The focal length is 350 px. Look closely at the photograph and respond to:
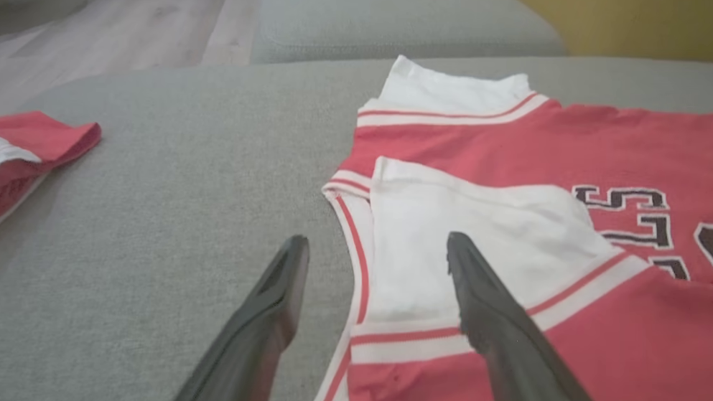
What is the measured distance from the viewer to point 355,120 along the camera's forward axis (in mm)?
290

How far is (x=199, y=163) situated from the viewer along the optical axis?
0.253 metres

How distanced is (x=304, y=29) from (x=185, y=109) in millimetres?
316

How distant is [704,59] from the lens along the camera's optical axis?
1.876 ft

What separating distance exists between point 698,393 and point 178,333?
0.789 feet

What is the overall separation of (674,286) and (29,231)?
1.185 ft

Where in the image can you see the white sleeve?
(462, 227)

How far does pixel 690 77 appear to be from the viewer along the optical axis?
38.7 cm

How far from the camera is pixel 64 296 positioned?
0.594 ft

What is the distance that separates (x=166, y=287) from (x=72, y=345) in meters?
0.046

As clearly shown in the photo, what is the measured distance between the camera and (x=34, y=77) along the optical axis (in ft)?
3.936

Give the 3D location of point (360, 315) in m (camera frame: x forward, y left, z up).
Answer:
(0.165, -0.002, -0.055)

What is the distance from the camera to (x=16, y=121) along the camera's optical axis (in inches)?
10.71

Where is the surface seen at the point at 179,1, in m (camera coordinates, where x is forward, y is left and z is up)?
(1.826, 0.892, 1.008)

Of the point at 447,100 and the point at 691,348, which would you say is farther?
the point at 447,100

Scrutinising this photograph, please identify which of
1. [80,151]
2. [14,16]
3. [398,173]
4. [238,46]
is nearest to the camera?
[398,173]

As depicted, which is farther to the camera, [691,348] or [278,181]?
[278,181]

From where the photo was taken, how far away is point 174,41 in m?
1.431
